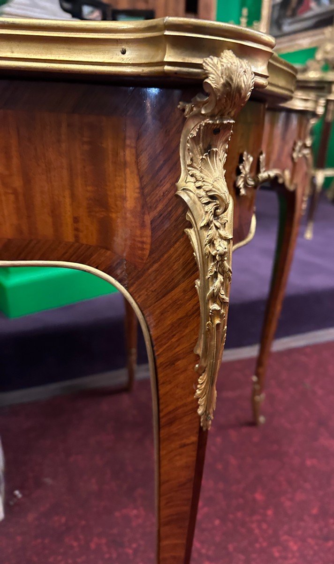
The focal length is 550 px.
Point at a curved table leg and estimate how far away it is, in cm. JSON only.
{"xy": [277, 285], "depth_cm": 108.6}
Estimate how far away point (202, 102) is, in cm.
50.7
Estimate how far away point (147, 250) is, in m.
0.562
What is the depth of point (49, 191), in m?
0.546
